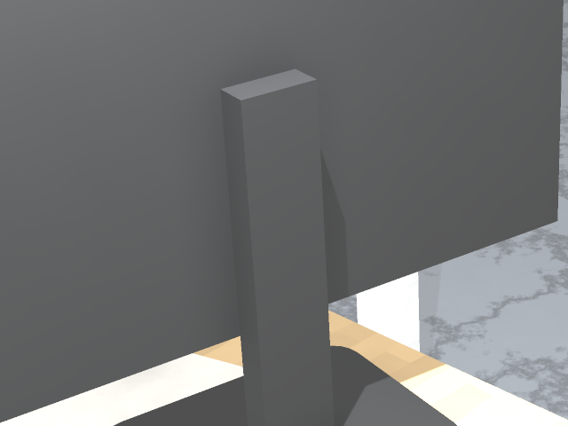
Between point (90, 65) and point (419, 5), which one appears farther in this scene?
point (419, 5)

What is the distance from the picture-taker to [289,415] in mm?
995

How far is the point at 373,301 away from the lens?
7.866 ft

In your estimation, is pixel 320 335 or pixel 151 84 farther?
pixel 320 335

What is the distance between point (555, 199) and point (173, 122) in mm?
344

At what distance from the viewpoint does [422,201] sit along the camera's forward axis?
1029mm

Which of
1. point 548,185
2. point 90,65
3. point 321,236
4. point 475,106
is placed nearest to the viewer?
point 90,65

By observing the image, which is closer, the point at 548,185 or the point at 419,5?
the point at 419,5

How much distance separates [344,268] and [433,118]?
120 mm

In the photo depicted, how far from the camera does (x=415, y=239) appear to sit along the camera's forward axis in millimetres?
1038

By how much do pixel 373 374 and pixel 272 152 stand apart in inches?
10.25

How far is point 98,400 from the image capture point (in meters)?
1.109

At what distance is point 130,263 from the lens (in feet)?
3.001

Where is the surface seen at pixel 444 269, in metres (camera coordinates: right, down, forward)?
(0.338, 0.119, 3.085)

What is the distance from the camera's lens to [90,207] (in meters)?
0.885

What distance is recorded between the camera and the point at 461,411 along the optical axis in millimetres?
1070

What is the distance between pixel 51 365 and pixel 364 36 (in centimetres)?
29.1

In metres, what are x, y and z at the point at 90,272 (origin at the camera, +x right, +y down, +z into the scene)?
(-0.120, 0.037, 0.901)

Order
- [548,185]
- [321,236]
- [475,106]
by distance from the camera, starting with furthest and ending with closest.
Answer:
[548,185] → [475,106] → [321,236]

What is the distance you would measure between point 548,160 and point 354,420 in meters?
0.240

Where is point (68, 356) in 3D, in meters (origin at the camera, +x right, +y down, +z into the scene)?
(-0.135, 0.090, 0.914)

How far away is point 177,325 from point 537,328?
1979 millimetres

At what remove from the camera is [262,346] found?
0.961 m
